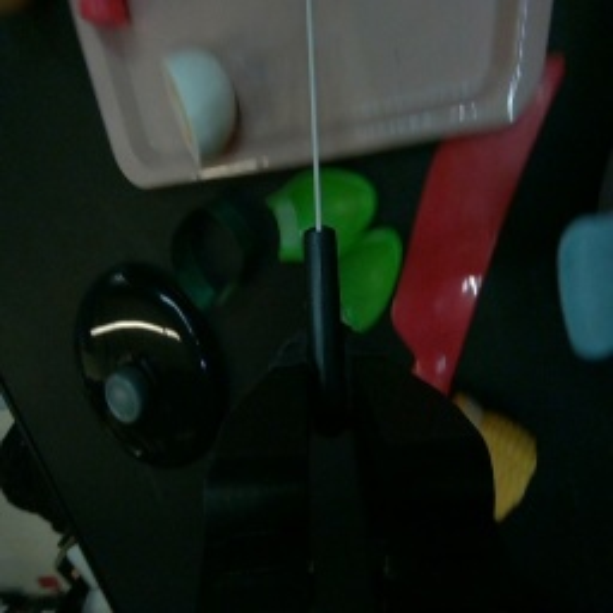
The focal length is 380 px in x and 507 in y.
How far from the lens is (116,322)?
0.804 ft

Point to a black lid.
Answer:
[135, 372]

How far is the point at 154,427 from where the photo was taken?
0.26 m

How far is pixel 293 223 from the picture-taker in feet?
0.65

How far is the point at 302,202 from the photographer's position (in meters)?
0.19

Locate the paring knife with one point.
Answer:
(319,300)

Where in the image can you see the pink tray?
(405, 85)

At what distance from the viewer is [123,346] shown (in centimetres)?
24.6

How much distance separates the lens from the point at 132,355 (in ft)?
0.81
